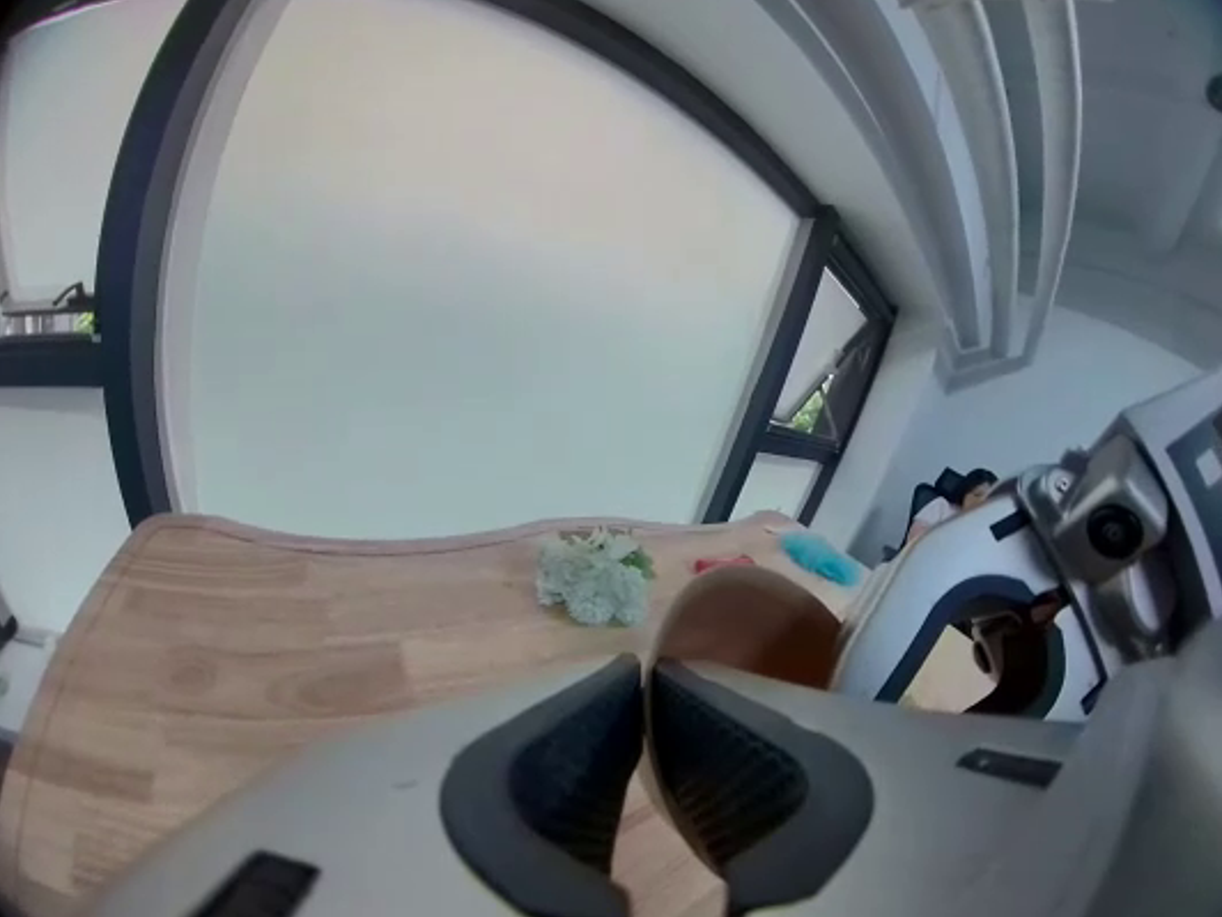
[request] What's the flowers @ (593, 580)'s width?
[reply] 13.6cm
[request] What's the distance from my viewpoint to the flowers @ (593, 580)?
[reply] 38.0cm
